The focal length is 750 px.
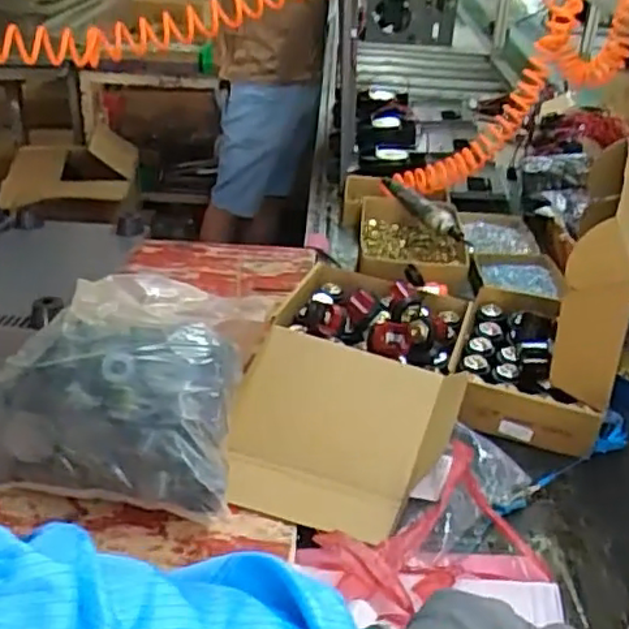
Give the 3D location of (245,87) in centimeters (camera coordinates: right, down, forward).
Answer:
(-19.9, -65.4, 217.8)

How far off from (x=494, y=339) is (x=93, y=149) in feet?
6.30

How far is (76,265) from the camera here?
1371mm

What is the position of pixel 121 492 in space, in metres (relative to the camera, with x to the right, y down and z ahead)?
(-0.190, 0.176, 0.743)

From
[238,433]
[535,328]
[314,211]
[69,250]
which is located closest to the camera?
[238,433]

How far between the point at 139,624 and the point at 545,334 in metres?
0.79

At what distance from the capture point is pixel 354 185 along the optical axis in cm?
161.4

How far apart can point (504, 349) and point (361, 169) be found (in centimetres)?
77.7

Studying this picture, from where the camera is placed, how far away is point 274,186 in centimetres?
232.6

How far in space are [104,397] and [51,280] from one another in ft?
2.25

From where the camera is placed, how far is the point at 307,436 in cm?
90.0

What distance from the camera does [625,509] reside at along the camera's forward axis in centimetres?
86.5

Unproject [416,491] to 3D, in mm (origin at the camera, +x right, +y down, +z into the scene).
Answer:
(111, 194, 813)

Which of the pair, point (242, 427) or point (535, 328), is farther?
point (535, 328)

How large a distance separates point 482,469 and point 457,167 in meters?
0.90

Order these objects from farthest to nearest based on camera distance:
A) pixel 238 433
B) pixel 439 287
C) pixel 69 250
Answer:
pixel 69 250
pixel 439 287
pixel 238 433

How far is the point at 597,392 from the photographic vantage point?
879mm

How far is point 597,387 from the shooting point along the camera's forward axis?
2.871 feet

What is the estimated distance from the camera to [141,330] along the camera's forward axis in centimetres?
82.5

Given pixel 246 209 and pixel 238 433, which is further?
pixel 246 209

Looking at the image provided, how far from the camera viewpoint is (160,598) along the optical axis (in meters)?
0.35

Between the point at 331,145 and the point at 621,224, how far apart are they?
1292mm

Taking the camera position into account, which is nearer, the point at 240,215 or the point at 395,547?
the point at 395,547
